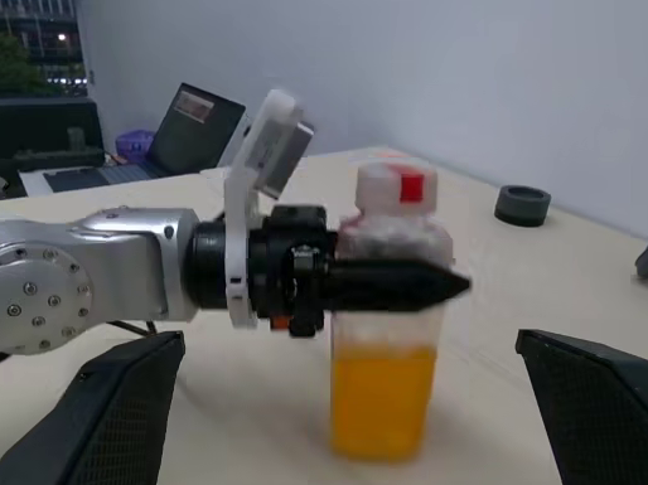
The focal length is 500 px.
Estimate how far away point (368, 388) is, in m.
0.268
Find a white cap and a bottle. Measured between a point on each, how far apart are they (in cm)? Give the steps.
White cap: pixel (392, 188), depth ≈ 23.4 cm
Bottle: pixel (385, 352), depth ≈ 25.5 cm
Difference in the image plane ≈ 8.0 cm
Depth difference = 25.5 - 23.4 = 2.1 cm
Total distance = √(difference in the image plane² + depth difference²) = √(8.0² + 2.1²) = 8.3 cm
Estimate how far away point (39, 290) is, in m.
0.224
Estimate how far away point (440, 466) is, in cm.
29.1
